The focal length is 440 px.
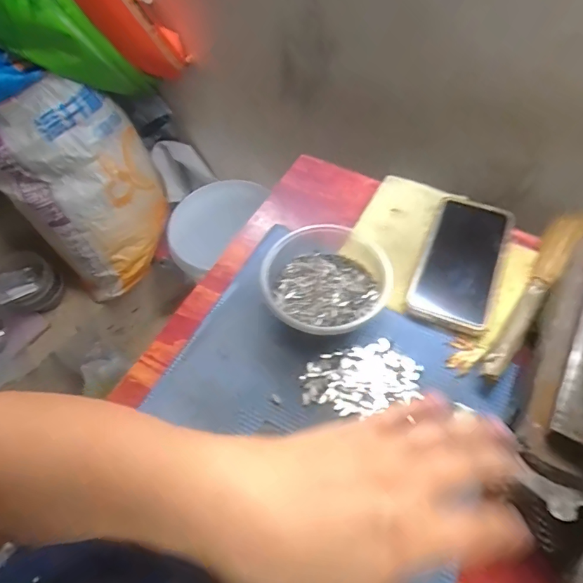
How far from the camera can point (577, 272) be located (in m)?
0.365

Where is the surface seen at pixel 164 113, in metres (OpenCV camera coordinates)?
(-0.324, -0.452, 1.121)

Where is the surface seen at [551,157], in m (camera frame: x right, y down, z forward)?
(0.333, -0.171, 0.566)

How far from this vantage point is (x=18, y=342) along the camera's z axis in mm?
1028

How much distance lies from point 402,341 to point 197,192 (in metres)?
0.806

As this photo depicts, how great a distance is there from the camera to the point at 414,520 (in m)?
0.195

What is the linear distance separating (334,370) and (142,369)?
0.183m

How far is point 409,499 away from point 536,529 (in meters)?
0.192

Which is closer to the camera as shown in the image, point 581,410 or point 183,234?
point 581,410

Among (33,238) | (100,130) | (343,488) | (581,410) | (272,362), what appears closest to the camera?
(343,488)

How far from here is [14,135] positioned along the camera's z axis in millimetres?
873

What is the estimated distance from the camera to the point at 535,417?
30.3 centimetres

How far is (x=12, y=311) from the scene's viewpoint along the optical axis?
1011 millimetres

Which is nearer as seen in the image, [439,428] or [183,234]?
[439,428]

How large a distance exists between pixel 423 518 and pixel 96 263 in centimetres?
96.5

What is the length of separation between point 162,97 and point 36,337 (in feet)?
2.114

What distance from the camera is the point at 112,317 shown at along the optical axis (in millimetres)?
1126

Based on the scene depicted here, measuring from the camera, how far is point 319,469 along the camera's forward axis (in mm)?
207

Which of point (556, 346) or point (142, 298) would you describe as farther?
point (142, 298)

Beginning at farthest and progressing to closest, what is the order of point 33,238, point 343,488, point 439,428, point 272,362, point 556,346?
point 33,238, point 272,362, point 556,346, point 439,428, point 343,488

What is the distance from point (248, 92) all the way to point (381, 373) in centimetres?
113.3

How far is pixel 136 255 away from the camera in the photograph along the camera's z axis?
1.028m

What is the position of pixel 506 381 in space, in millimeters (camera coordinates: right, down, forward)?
(182, 77, 375)
